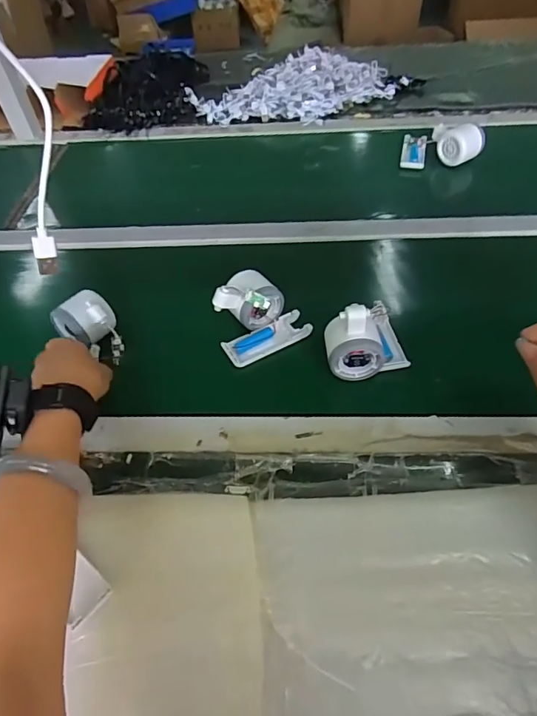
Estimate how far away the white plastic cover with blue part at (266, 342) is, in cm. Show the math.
Edge pixels: (229, 360), (310, 323)
True span: about 10.5 cm
Apparent span = sqrt((310 - 229)^2 + (360 - 323)^2) = 89 px
Focal length: about 450 px
Depth = focal length * true span / apparent span = 450 * 10.5 / 89 = 53.1 cm
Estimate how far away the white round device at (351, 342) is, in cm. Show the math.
Edge pixels: (354, 303), (354, 381)
True span: about 8.3 cm
Apparent span = 381 - 303 = 78 px
Depth = focal length * true span / apparent span = 450 * 8.3 / 78 = 47.9 cm
